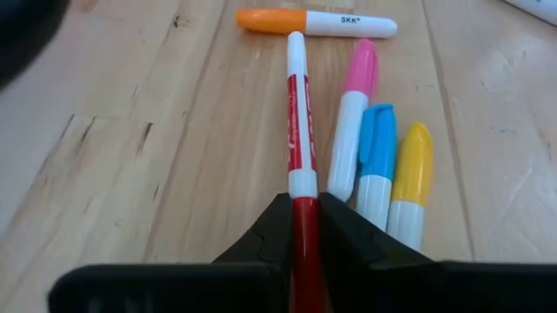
(1) For the orange-capped marker near (314, 21), what's the left/right correction for the gripper in inches? Answer in JSON. Use signs: + is left.
Solution: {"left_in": -0.2}
(2) How much space is there between your fingertips and the red-and-white marker near (297, 122) in inches? Answer in JSON.
Solution: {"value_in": 1.4}
(3) find the forward offset of the orange-capped marker near (314, 21) from the fingertips along the tool axis
Give it in inches. Answer in JSON.
Solution: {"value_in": 1.5}
